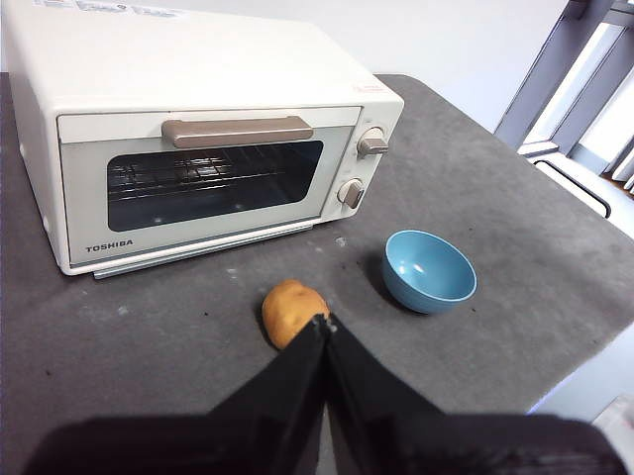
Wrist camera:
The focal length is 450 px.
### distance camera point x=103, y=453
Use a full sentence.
Point x=103, y=453 lies at roughly 5.2 centimetres from the camera.

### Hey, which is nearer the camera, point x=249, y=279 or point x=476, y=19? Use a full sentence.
Point x=249, y=279 and point x=476, y=19 differ in depth, and the closer of them is point x=249, y=279.

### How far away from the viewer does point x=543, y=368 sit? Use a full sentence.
From the viewpoint of this photo, point x=543, y=368 is 56.5 centimetres away.

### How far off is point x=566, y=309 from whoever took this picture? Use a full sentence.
The z-distance from the camera to point x=566, y=309 is 66.7 centimetres.

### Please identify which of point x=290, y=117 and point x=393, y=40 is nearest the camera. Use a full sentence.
Measured from the camera, the closer of point x=290, y=117 and point x=393, y=40 is point x=290, y=117.

